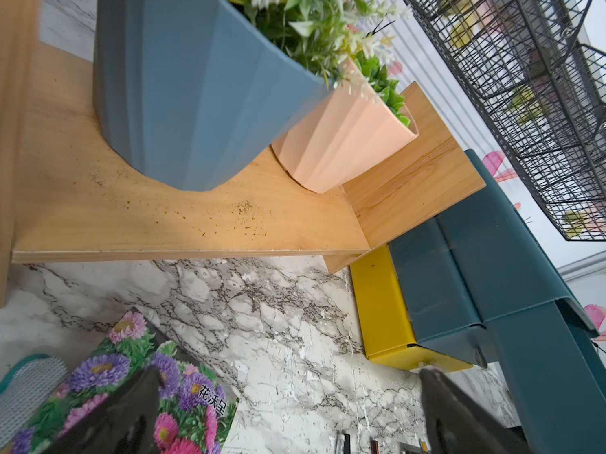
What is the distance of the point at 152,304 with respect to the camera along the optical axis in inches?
8.59

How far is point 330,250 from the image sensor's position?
30.7cm

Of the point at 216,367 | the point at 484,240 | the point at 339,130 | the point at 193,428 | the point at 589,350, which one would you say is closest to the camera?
the point at 193,428

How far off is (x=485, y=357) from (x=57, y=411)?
1.399 feet

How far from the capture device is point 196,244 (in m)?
0.187

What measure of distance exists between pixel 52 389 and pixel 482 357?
419mm

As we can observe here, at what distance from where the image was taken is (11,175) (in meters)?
0.086

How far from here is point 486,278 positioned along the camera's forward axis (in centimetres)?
30.2

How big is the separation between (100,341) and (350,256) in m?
0.298

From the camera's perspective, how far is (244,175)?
10.11 inches

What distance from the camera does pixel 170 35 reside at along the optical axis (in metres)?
0.111

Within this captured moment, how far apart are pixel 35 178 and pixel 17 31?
11.0cm

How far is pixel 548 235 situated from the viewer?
0.695 m

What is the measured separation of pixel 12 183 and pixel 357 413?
1.170 ft

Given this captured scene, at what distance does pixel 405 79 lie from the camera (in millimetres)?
471

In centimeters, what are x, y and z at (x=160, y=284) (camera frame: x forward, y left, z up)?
(23.0, 12.4, -4.7)

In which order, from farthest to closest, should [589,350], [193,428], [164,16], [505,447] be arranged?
[589,350], [193,428], [164,16], [505,447]

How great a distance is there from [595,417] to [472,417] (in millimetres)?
239

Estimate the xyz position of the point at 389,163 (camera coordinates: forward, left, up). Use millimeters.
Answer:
(361, -111, 76)

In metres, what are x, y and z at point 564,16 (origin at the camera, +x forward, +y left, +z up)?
(0.363, -0.326, 0.249)

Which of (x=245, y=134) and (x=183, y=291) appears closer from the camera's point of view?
(x=245, y=134)

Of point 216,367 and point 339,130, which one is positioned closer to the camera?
point 216,367

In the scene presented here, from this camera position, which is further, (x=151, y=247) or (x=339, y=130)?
(x=339, y=130)
